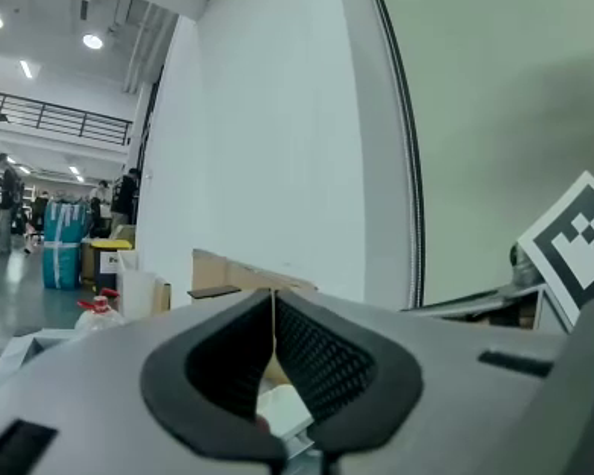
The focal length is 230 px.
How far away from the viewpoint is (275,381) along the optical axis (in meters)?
0.47

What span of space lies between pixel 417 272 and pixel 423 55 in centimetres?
51.5

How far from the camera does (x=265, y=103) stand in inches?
21.00

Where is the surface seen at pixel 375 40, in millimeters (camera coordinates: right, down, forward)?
(217, -481, 427)

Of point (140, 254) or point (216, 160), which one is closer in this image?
point (216, 160)

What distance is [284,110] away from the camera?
0.47 m

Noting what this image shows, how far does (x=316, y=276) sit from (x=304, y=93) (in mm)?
373

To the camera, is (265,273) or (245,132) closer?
(265,273)

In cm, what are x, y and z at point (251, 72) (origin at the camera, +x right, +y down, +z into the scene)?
(-14.1, -52.7, 59.7)

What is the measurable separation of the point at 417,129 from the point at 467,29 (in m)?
0.29

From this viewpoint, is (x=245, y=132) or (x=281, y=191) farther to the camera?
(x=245, y=132)

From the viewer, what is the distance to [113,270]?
187.0cm

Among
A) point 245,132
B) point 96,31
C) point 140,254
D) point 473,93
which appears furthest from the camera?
point 96,31

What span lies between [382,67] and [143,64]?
722.5cm

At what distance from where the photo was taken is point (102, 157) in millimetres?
4809

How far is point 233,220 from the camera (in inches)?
25.37

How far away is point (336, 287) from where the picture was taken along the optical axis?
37.9 cm

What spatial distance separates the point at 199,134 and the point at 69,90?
717.4cm

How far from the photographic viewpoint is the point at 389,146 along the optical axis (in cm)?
41.6

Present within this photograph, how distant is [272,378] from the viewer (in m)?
0.47

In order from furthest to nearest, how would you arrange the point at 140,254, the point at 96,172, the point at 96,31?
the point at 96,172, the point at 96,31, the point at 140,254

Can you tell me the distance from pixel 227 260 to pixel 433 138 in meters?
0.61

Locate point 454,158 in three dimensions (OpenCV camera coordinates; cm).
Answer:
(33.3, -14.7, 41.2)
